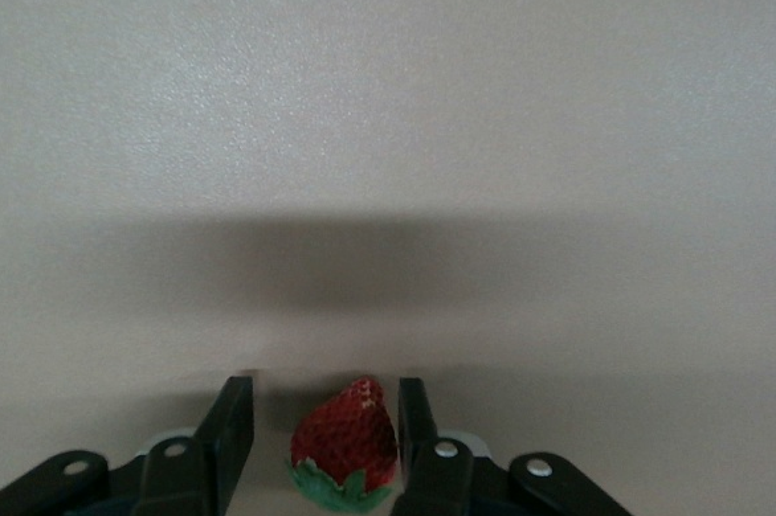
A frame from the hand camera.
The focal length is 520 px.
How far are you from the strawberry? Measure from the fingertips. (in cm)
2.8 centimeters.
